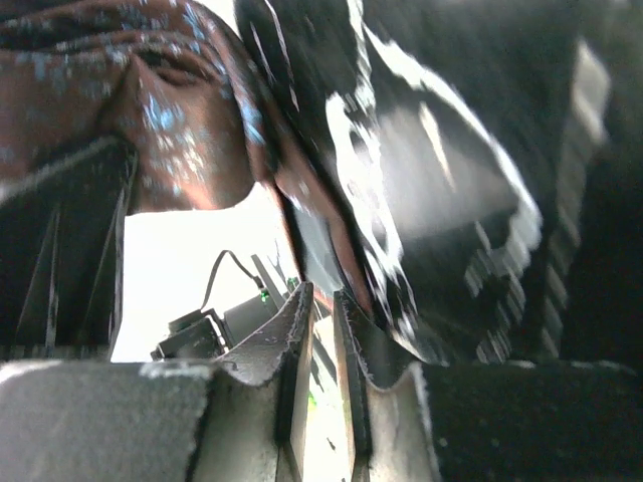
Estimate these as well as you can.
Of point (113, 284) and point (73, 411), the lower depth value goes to point (73, 411).
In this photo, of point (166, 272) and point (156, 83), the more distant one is point (166, 272).
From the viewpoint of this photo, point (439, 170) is 6 centimeters away.
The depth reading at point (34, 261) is 12 centimeters.
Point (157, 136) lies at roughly 14 centimeters from the camera.
